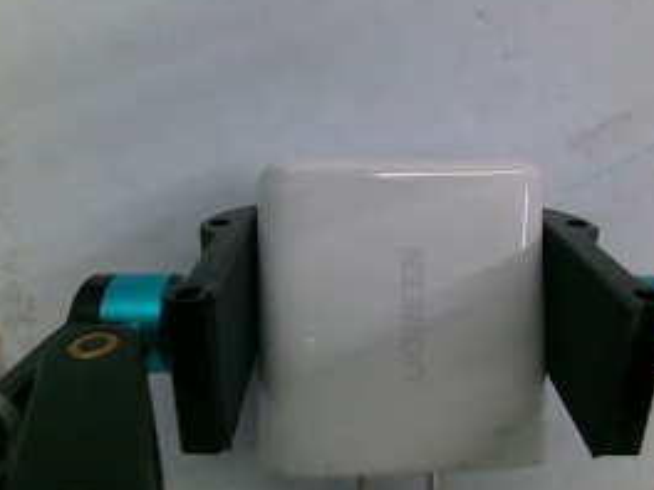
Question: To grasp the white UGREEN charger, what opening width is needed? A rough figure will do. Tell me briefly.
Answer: The real-world width of the white UGREEN charger is close to 4 centimetres.

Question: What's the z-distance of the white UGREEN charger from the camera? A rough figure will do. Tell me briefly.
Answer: Along the camera's viewing axis, the white UGREEN charger is 8 centimetres out.

